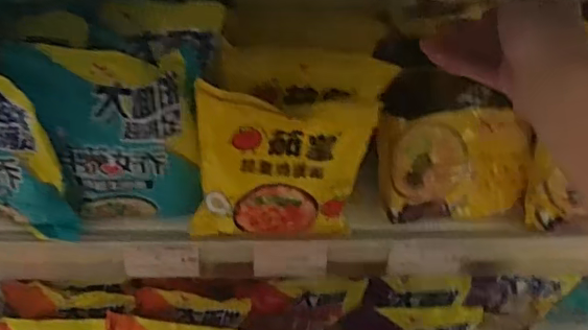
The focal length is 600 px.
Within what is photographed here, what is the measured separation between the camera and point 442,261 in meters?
0.590

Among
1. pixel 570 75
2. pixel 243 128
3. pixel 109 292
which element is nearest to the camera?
pixel 570 75

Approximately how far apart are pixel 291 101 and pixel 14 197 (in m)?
0.245

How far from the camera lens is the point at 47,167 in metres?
0.462

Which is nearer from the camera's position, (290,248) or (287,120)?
(287,120)

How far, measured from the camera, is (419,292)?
807 millimetres

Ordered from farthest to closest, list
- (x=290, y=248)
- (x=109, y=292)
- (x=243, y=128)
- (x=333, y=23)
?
(x=109, y=292), (x=290, y=248), (x=333, y=23), (x=243, y=128)

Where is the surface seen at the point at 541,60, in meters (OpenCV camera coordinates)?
(0.152, -0.064, 0.373)

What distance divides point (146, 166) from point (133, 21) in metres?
0.119

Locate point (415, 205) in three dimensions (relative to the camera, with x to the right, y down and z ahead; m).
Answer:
(0.110, 0.036, 0.549)

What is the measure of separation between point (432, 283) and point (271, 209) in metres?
0.387

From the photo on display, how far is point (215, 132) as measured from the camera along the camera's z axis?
1.544ft

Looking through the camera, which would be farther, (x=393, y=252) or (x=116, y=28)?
(x=393, y=252)

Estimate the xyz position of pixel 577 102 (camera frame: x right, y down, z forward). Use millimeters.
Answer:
(164, -36, 354)

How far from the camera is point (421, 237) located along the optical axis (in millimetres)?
579

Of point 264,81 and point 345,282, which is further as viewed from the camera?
point 345,282

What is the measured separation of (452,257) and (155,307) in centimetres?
37.3

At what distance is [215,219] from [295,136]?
0.375 ft

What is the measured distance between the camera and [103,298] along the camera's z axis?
0.725 m

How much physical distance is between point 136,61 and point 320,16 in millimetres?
160

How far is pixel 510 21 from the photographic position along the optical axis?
1.305 feet

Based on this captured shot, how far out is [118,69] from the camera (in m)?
0.464

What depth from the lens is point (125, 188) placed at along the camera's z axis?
1.696 feet
